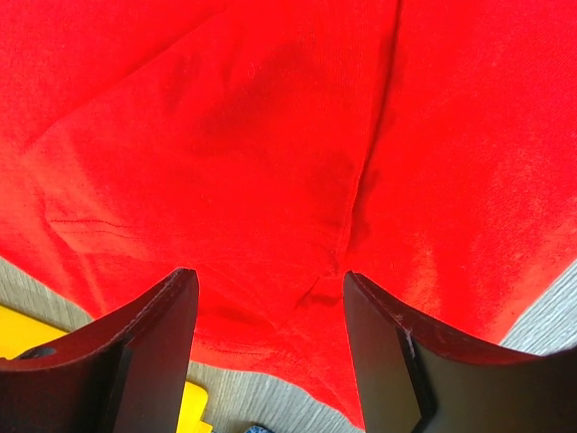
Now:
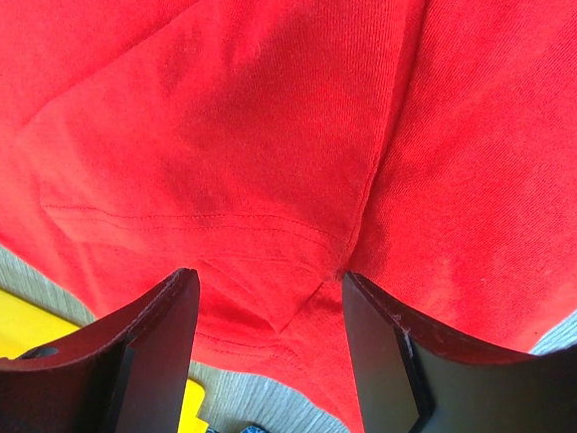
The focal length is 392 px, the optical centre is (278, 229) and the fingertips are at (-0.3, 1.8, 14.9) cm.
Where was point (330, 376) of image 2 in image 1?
[330, 368]
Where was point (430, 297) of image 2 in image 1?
[417, 286]
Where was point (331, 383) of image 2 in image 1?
[331, 375]
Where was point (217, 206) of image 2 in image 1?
[217, 212]
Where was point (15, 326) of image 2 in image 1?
[17, 340]
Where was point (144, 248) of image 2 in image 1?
[148, 255]
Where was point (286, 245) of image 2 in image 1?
[282, 245]
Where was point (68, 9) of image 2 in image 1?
[73, 38]
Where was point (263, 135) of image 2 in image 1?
[258, 146]
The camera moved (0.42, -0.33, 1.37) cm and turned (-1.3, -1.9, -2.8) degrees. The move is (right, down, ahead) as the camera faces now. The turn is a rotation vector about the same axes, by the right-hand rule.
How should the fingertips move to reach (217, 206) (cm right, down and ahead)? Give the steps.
Match in image 1: (217, 212)
Lens distortion: small
Without the rotation = (217, 212) rotated by (1.3, 1.9, 2.8) degrees = (231, 201)
Parallax in x = 231 - 217 = 14 px
Pixels from centre = 231 - 278 = -47 px
Depth = (focal length * move right - pixels from centre * move ahead) / parallax = (392 * 0.42 - (-47) * 1.37) / 14 = (164.64 - (-64.39)) / 14 = 229.03 / 14 = 16.4 cm
Right of the camera = (x - centre x) * depth / focal length = (217 - 278) * 16.4 / 392 = -2.6 cm
Down from the camera = (y - centre y) * depth / focal length = (206 - 229) * 16.4 / 392 = -1.0 cm
From the fingertips = (right, down, depth) - fingertips = (-2.6, -1.0, 16.4) - (-0.3, 1.8, 14.9) = (-2.3, -2.8, 1.5) cm
Between the fingers? no
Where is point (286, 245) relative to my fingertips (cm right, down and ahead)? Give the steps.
Match in image 1: (282, 245)
Lens distortion: small
Without the rotation = (282, 245) rotated by (1.3, 1.9, 2.8) degrees = (294, 237)
Parallax in x = 294 - 286 = 8 px, too small to triangulate
Depth by eye: about 16.6 cm
Right of the camera = (x - centre x) * depth / focal length = (286 - 278) * 16.6 / 392 = 0.3 cm
Down from the camera = (y - centre y) * depth / focal length = (245 - 229) * 16.6 / 392 = 0.7 cm
From the fingertips = (right, down, depth) - fingertips = (0.3, 0.7, 16.6) - (-0.3, 1.8, 14.9) = (0.6, -1.1, 1.7) cm
Between the fingers? no
